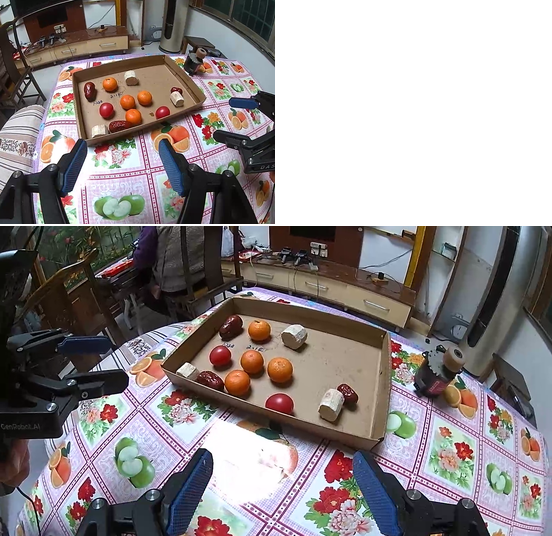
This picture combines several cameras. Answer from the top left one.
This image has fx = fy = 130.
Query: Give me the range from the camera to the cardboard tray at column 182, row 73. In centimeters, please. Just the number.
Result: 35.6
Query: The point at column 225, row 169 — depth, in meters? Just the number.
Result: 0.230
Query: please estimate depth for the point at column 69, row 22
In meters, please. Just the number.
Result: 1.531
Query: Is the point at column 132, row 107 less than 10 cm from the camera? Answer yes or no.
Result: No.
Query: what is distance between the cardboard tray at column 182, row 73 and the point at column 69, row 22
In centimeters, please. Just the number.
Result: 212.7
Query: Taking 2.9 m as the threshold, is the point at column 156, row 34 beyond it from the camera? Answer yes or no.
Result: No.
